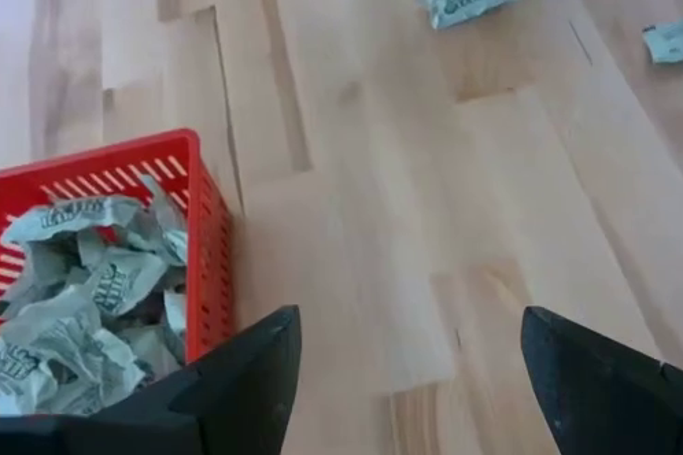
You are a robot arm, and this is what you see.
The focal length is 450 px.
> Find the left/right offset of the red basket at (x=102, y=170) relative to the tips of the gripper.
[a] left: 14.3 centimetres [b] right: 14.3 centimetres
a
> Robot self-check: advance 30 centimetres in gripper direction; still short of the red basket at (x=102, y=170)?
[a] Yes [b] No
b
